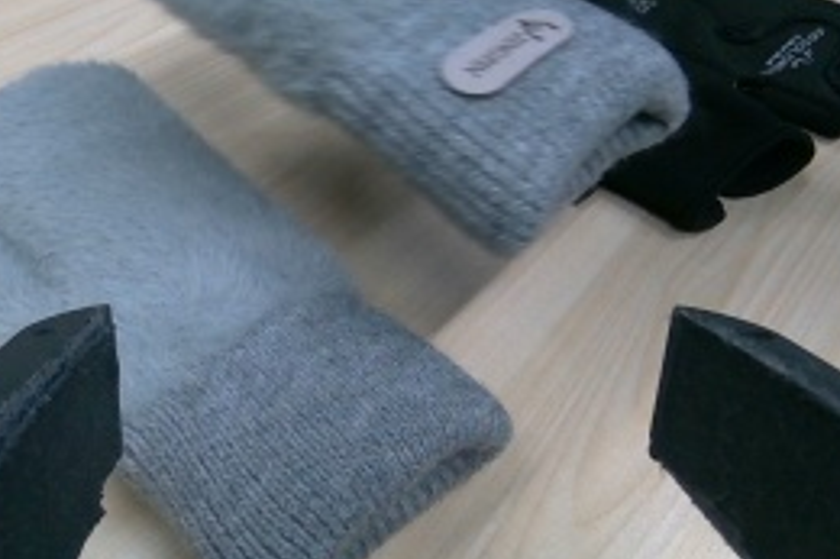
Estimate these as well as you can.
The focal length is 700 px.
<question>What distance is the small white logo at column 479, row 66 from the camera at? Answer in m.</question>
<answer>The depth is 0.188m.</answer>
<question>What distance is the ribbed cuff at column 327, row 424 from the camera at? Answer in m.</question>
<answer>The depth is 0.161m.</answer>
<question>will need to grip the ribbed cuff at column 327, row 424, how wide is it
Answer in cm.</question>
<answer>About 7.6cm across.</answer>
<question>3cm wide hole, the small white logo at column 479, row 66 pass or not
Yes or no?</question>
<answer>Yes</answer>
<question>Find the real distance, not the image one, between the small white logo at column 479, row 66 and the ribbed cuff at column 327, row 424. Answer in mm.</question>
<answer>It comes to 104mm.</answer>
